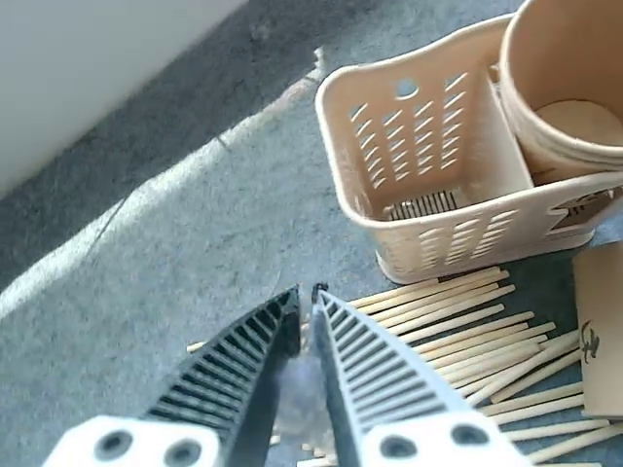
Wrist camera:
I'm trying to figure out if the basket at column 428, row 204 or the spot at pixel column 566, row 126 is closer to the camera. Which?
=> The spot at pixel column 566, row 126
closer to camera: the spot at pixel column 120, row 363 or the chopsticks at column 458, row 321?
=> The chopsticks at column 458, row 321
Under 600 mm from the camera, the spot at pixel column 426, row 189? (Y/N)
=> Y
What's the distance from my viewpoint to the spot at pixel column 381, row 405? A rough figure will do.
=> 87 mm
